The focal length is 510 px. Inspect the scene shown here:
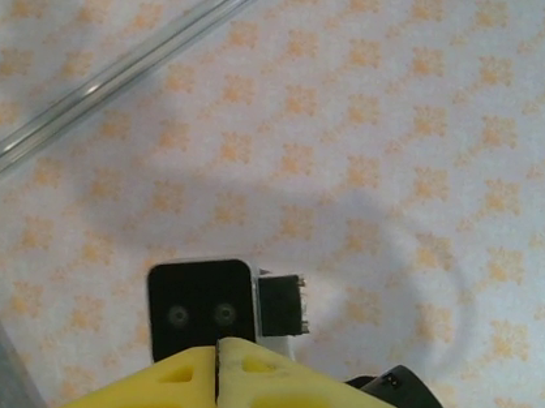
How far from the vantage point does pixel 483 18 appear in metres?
0.793

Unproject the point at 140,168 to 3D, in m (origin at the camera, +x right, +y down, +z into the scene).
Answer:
(-0.197, -0.052, 0.747)

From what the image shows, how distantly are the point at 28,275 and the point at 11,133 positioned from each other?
21.2cm

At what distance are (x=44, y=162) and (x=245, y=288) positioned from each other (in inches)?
25.73

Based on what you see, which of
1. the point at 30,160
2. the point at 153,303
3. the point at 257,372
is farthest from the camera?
the point at 30,160

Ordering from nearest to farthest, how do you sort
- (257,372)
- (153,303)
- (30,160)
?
(257,372), (153,303), (30,160)

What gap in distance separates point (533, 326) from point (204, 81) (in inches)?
22.16

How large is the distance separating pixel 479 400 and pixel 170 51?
640 mm

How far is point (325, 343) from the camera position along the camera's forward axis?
2.275 ft

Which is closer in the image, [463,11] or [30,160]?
[30,160]

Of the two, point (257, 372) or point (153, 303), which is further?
point (153, 303)

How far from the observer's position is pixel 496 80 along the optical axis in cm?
77.1

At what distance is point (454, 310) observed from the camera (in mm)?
702

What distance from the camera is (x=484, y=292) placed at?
70.7 centimetres

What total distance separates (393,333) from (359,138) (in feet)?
0.891

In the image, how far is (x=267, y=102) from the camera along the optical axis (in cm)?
77.0

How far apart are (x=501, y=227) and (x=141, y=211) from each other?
1.631ft

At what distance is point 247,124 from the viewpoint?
0.763 metres

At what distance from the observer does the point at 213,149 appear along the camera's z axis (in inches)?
29.71

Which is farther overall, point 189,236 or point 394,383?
point 189,236

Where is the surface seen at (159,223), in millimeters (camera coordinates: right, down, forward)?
(-163, 28, 729)

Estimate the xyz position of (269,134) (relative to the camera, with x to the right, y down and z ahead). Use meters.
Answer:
(-0.006, -0.103, 0.759)

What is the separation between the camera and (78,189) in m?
0.739
